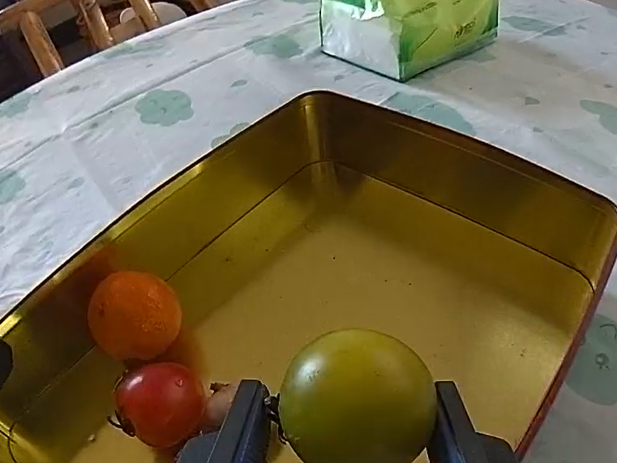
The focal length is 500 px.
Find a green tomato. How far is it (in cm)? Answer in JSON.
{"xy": [359, 406], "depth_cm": 9.7}
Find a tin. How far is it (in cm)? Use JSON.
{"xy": [608, 236], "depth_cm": 18.8}
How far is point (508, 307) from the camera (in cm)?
21.2
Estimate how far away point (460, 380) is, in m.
0.191
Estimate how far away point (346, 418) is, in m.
0.097
